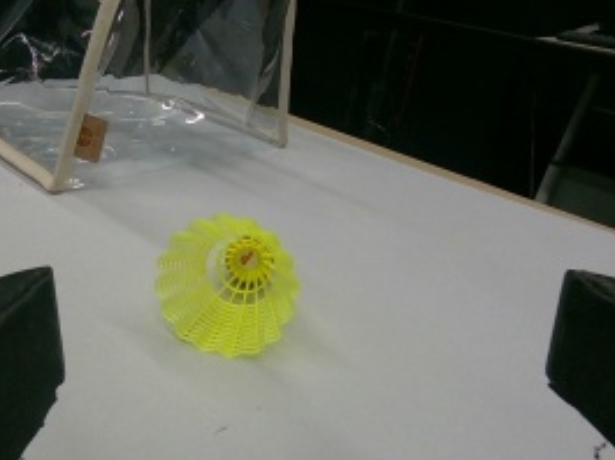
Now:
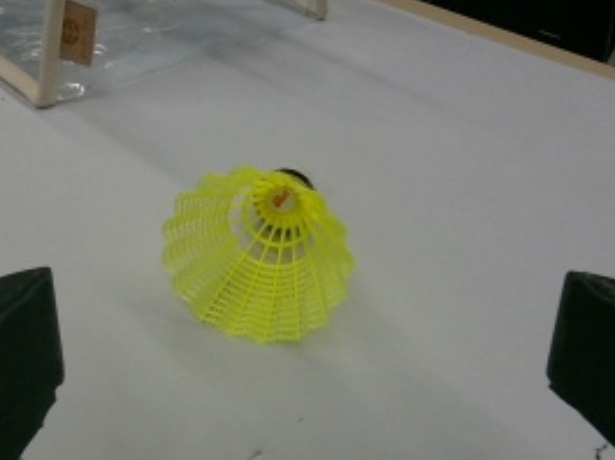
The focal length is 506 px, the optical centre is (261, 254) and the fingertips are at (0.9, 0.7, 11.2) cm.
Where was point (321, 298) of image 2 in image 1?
[277, 323]
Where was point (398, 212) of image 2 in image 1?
[340, 277]
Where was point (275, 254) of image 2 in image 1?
[240, 298]
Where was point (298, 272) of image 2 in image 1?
[258, 309]
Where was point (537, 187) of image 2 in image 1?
[453, 265]
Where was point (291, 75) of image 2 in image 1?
[257, 182]
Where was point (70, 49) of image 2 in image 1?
[83, 150]
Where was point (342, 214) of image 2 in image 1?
[294, 270]
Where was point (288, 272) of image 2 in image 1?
[251, 310]
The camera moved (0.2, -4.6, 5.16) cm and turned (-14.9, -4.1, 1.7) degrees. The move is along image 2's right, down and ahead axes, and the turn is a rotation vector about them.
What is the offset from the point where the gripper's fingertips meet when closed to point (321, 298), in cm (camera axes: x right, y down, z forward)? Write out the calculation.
In image 1: (277, 323)
Lens distortion: small
With the camera's turn undone = (277, 323) rotated by (14.9, 4.1, -1.7) degrees = (314, 190)
Shift in y = 190 - 298 = -108 px
Pixels from centre = 190 - 254 = -64 px
Depth = (focal length * move down - pixels from centre * move ahead) / shift = (506 * (-4.6) - (-64) * 5.16) / (-108) = (-2327.6 - (-330.24)) / (-108) = -1997.36 / (-108) = 18.5 cm
Right of the camera = (x - centre x) * depth / focal length = (321 - 261) * 18.5 / 506 = 2.2 cm
Down from the camera = (y - centre y) * depth / focal length = (298 - 254) * 18.5 / 506 = 1.6 cm
From the fingertips = (right, down, depth) - fingertips = (2.2, 1.6, 18.5) - (0.9, 0.7, 11.2) = (1.3, 0.9, 7.3) cm
Between the fingers? no
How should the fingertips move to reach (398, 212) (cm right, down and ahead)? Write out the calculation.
In image 1: (340, 277)
Lens distortion: small
With the camera's turn undone = (340, 277) rotated by (14.9, 4.1, -1.7) degrees = (379, 140)
Shift in y = 140 - 212 = -72 px
Pixels from centre = 140 - 254 = -114 px
Depth = (focal length * move down - pixels from centre * move ahead) / shift = (506 * (-4.6) - (-114) * 5.16) / (-72) = (-2327.6 - (-588.24)) / (-72) = -1739.36 / (-72) = 24.2 cm
Right of the camera = (x - centre x) * depth / focal length = (398 - 261) * 24.2 / 506 = 6.6 cm
Down from the camera = (y - centre y) * depth / focal length = (212 - 254) * 24.2 / 506 = -2.0 cm
From the fingertips = (right, down, depth) - fingertips = (6.6, -2.0, 24.2) - (0.9, 0.7, 11.2) = (5.7, -2.7, 13.0) cm
Between the fingers? no
